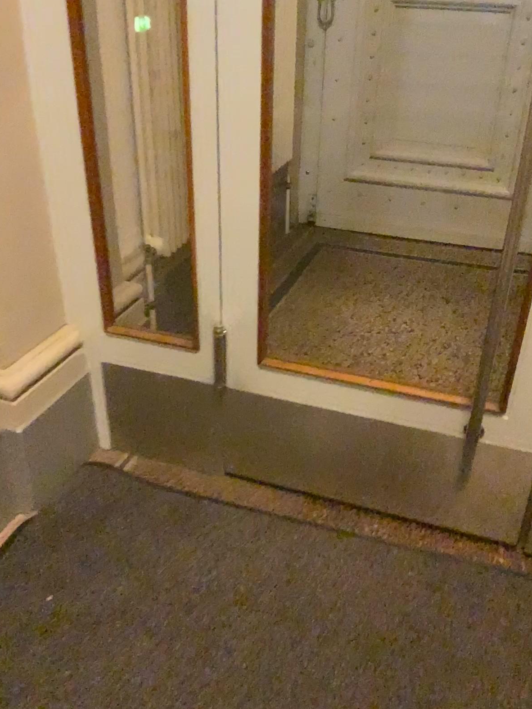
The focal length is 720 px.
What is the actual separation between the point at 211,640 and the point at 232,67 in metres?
1.27

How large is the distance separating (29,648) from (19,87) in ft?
4.16

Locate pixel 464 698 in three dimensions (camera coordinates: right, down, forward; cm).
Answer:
(42, 73, 152)

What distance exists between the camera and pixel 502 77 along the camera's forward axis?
11.3 ft

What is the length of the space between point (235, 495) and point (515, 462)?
2.55ft

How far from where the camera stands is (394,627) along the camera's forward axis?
168 cm

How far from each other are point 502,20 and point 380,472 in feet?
8.04

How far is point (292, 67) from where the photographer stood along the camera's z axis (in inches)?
146

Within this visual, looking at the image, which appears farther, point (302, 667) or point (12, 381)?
point (12, 381)

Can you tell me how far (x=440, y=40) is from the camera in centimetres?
346

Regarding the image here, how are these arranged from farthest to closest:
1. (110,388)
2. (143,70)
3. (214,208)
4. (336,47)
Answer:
1. (336,47)
2. (143,70)
3. (110,388)
4. (214,208)

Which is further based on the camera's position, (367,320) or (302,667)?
(367,320)

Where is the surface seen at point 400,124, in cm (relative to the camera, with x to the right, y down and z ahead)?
(69, -118, 372)

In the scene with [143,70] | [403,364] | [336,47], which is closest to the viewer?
[143,70]

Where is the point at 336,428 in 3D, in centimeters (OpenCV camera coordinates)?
(18, 19, 187)

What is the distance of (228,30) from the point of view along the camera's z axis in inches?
59.5

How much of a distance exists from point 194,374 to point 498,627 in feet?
3.24

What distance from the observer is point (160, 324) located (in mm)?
2812

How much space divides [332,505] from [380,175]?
7.76 feet

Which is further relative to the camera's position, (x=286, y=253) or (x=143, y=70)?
(x=286, y=253)

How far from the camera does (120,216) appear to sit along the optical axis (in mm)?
2440

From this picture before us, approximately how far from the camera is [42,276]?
1882 millimetres

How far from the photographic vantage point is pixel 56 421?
201 centimetres
